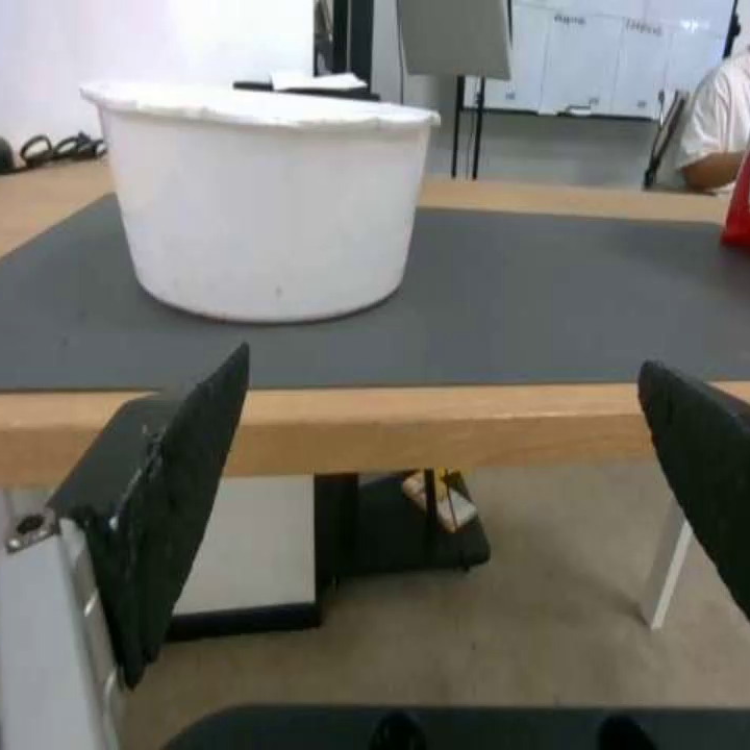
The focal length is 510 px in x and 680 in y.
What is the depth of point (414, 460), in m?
0.27
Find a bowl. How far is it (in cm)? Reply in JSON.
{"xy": [263, 199], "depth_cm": 27.3}
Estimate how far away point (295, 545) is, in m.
1.06
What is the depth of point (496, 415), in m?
0.26
